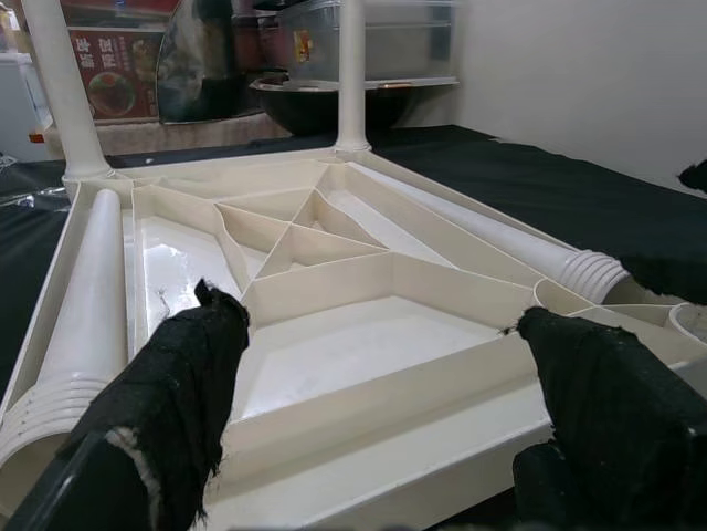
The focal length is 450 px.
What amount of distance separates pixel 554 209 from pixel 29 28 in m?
0.58

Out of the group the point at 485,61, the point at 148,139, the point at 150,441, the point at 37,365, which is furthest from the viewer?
the point at 148,139

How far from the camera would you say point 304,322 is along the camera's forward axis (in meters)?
0.31

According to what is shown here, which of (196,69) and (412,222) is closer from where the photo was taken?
(412,222)

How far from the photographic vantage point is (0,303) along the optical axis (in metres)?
0.33

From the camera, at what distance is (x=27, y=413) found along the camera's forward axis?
17.6 cm

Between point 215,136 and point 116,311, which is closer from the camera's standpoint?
point 116,311

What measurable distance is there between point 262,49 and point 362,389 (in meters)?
1.14

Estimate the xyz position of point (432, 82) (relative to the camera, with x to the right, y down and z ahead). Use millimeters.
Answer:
(145, -345, 854)

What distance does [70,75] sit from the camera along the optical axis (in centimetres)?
48.1

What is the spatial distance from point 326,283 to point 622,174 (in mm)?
513

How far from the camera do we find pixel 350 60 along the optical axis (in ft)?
1.94

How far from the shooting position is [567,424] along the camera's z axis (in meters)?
0.08

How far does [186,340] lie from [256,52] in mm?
1211

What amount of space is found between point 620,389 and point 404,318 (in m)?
0.25

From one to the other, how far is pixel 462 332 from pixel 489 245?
0.08 metres

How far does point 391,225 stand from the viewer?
1.474ft

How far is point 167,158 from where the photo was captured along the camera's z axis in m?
0.72

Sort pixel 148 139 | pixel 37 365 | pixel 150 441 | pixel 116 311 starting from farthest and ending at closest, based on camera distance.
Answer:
pixel 148 139 > pixel 116 311 > pixel 37 365 > pixel 150 441

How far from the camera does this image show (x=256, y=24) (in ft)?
3.65

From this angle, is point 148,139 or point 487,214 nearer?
point 487,214

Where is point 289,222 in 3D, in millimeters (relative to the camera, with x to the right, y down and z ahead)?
(-57, -35, 385)

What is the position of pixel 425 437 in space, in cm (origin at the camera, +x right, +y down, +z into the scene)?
(3.2, 8.0, 20.5)
